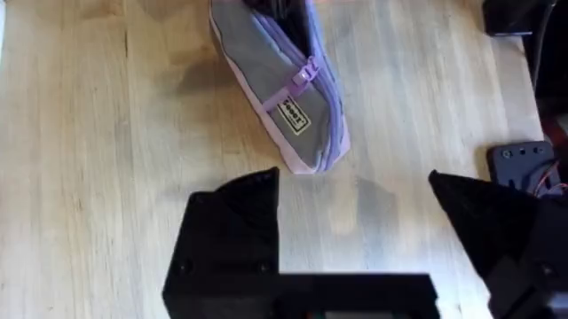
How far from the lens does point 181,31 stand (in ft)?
1.177

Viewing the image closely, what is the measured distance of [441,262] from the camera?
13.54 inches

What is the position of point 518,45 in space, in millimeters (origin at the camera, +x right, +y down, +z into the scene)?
(281, -139, 382)

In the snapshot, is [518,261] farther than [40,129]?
No

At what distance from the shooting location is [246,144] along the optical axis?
348 mm

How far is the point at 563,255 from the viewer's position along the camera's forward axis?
0.508 ft

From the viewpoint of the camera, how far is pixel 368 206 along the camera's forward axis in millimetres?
347

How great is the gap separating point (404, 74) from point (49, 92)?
1.271 ft

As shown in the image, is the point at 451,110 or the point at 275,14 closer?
the point at 275,14

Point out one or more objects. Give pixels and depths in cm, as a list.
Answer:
- bag [284,97]: 29.6 cm

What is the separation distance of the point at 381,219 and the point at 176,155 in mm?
229

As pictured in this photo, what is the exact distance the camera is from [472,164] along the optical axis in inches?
14.18

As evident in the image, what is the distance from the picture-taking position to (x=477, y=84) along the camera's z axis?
1.223 feet

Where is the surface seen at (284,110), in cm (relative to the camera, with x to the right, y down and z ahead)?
(0.3, -4.9, 30.3)

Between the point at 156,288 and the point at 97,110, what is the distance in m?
0.196

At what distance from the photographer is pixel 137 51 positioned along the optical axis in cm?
35.3

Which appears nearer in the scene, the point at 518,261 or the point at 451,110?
the point at 518,261

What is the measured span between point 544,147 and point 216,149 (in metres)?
0.360
